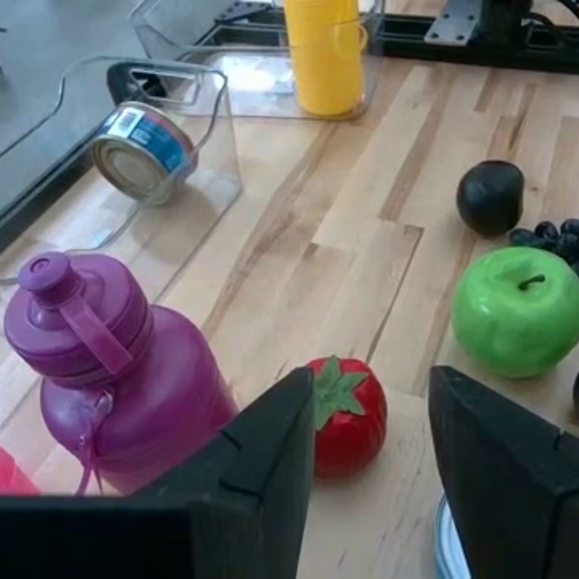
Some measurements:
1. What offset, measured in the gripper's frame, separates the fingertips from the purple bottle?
That's 8.3 centimetres to the left, 4.8 centimetres down and 7.6 centimetres forward.
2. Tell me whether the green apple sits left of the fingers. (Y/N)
N
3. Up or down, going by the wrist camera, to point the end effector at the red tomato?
Direction: down.
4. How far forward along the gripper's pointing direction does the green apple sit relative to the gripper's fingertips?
Approx. 18.5 centimetres.
